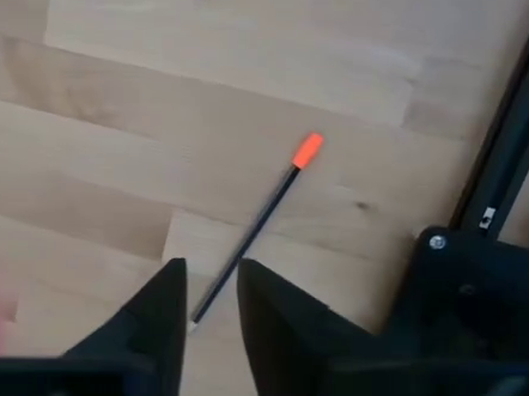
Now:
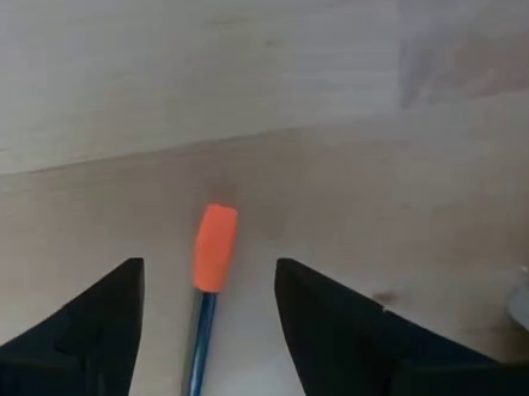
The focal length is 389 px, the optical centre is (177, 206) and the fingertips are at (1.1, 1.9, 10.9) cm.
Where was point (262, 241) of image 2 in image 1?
[329, 154]
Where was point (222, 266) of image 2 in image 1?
[309, 157]
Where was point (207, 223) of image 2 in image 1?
[310, 137]
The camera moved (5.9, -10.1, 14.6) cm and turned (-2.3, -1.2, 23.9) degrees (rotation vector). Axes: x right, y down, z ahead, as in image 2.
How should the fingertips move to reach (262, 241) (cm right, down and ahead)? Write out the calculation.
Match in image 1: (329, 154)
Lens distortion: small
Corrected for the turn = (329, 154) rotated by (2.3, 1.2, -23.9) degrees = (302, 78)
Shift in y = 78 - 241 = -163 px
Pixels from centre = 78 - 206 = -128 px
Depth = (focal length * move down - pixels from centre * move ahead) / shift = (389 * (-10.1) - (-128) * 14.6) / (-163) = (-3928.9 - (-1868.8)) / (-163) = -2060.1 / (-163) = 12.6 cm
Right of the camera = (x - centre x) * depth / focal length = (262 - 177) * 12.6 / 389 = 2.8 cm
Down from the camera = (y - centre y) * depth / focal length = (241 - 206) * 12.6 / 389 = 1.1 cm
From the fingertips = (right, down, depth) - fingertips = (2.8, 1.1, 12.6) - (1.1, 1.9, 10.9) = (1.7, -0.8, 1.7) cm
Between the fingers? no
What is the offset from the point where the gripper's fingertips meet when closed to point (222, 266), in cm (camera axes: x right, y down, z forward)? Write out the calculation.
Match in image 1: (309, 157)
Lens distortion: small
Corrected for the turn = (309, 157) rotated by (2.3, 1.2, -23.9) degrees = (284, 89)
Shift in y = 89 - 266 = -177 px
Pixels from centre = 89 - 206 = -117 px
Depth = (focal length * move down - pixels from centre * move ahead) / shift = (389 * (-10.1) - (-117) * 14.6) / (-177) = (-3928.9 - (-1708.2)) / (-177) = -2220.7 / (-177) = 12.5 cm
Right of the camera = (x - centre x) * depth / focal length = (222 - 177) * 12.5 / 389 = 1.4 cm
Down from the camera = (y - centre y) * depth / focal length = (266 - 206) * 12.5 / 389 = 1.9 cm
From the fingertips = (right, down, depth) - fingertips = (1.4, 1.9, 12.5) - (1.1, 1.9, 10.9) = (0.3, 0.0, 1.6) cm
Between the fingers? maybe
